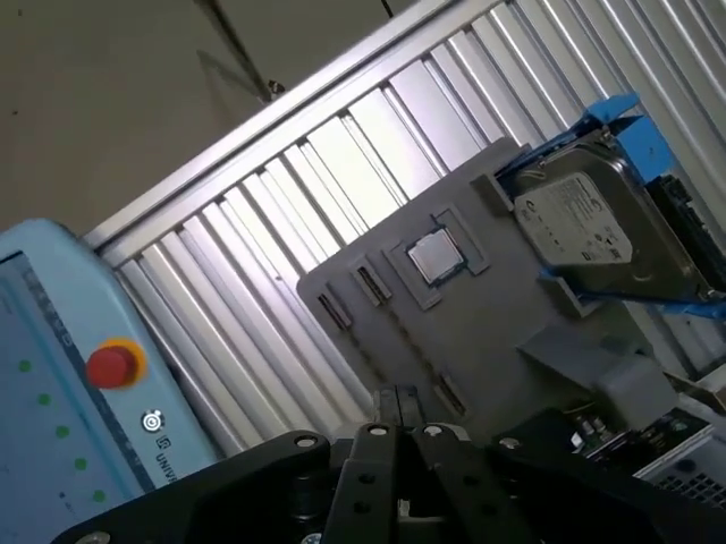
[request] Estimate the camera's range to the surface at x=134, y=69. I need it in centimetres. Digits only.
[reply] 109.1
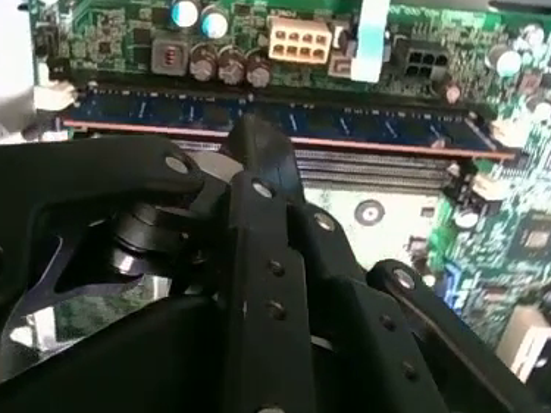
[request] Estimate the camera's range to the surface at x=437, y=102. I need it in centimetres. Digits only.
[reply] 20.1
